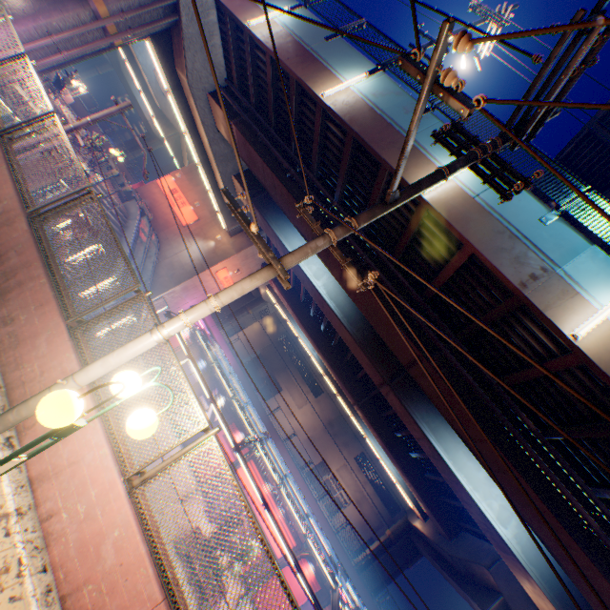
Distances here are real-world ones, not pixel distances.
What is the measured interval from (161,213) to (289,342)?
93.9 feet

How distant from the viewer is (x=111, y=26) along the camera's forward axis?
12.2 meters

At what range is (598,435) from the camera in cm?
748

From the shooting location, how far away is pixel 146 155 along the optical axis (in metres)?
11.6

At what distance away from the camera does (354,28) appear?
11516mm

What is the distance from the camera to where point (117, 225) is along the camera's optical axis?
22.2 meters

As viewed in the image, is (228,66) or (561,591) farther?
(228,66)

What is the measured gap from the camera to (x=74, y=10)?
1145 centimetres

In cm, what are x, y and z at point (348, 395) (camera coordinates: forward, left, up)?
(2662, -379, -786)

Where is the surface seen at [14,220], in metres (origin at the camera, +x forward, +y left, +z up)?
(5.49, 5.23, 1.52)

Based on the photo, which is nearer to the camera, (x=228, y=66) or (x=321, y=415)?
(x=228, y=66)

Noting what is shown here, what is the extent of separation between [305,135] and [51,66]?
1045 centimetres

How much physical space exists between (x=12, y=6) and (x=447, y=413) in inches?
870

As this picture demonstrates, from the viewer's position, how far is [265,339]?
50.0 meters

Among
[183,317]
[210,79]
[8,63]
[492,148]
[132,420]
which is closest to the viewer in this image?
[132,420]

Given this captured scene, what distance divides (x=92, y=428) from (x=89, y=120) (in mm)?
10081

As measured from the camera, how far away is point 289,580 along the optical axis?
21.5 metres

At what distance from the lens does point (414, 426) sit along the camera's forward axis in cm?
1514

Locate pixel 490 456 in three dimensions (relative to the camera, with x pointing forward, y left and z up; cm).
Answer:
(984, -598, -487)

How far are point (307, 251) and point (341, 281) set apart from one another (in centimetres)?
905

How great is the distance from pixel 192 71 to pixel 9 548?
17832mm

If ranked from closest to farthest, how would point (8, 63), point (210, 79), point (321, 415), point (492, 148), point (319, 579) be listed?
1. point (492, 148)
2. point (8, 63)
3. point (210, 79)
4. point (319, 579)
5. point (321, 415)

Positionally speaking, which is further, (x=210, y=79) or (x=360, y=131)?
(x=210, y=79)
